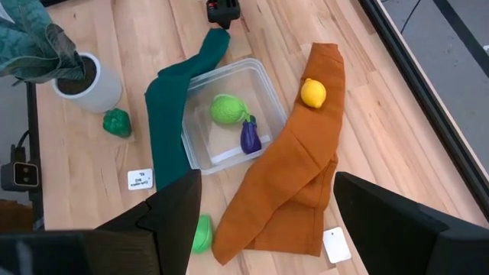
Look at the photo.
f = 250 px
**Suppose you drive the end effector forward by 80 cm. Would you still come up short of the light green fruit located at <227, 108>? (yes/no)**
No

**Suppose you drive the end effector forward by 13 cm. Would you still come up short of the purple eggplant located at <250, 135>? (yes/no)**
Yes

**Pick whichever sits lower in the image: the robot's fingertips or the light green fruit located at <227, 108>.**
The robot's fingertips

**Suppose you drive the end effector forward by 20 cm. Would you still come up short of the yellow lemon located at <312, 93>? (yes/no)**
Yes

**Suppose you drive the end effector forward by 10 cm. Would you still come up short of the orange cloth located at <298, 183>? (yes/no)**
Yes

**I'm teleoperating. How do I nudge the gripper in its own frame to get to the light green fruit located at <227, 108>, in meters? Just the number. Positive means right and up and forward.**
[-0.037, -0.046, 0.330]

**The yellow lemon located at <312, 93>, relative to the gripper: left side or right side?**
right

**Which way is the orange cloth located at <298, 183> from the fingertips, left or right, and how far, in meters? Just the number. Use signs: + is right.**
0.077

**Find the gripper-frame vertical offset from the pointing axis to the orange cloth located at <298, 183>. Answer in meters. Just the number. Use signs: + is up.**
-0.144

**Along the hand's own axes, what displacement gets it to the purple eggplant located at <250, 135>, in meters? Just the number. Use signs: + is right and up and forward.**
[0.003, -0.089, 0.310]

